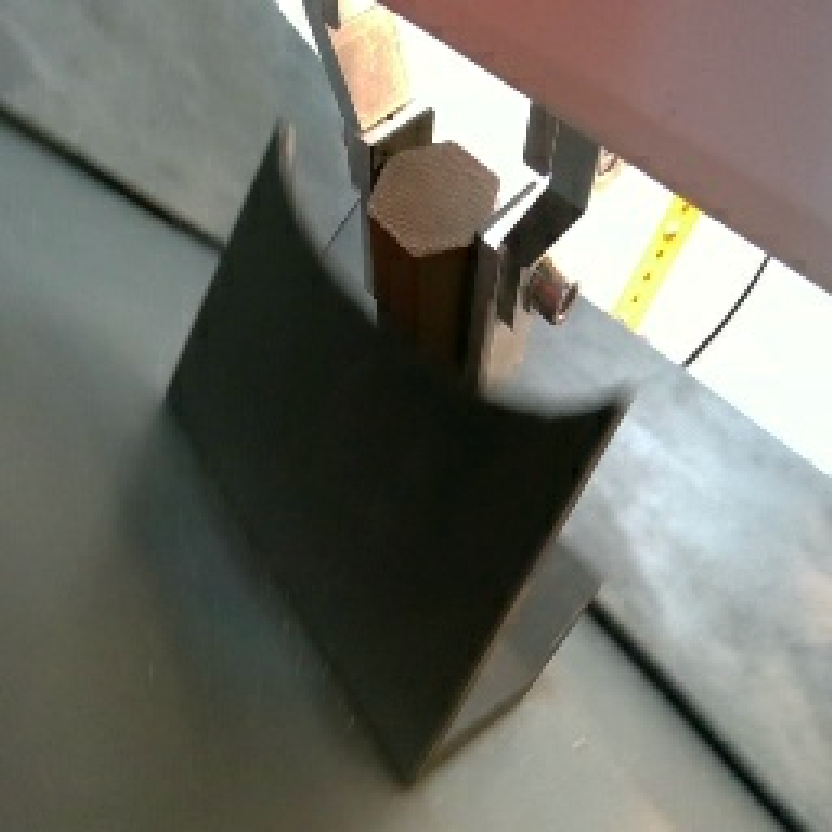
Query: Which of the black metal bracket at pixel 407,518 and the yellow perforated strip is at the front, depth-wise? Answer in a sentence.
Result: Between the black metal bracket at pixel 407,518 and the yellow perforated strip, the one closer to the camera is the black metal bracket.
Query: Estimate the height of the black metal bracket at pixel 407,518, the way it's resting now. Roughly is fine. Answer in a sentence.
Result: The black metal bracket at pixel 407,518 rises 6 centimetres from the table.
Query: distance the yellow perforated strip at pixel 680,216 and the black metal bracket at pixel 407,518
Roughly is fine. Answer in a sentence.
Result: The distance separating the yellow perforated strip at pixel 680,216 and the black metal bracket at pixel 407,518 is roughly 48 centimetres.
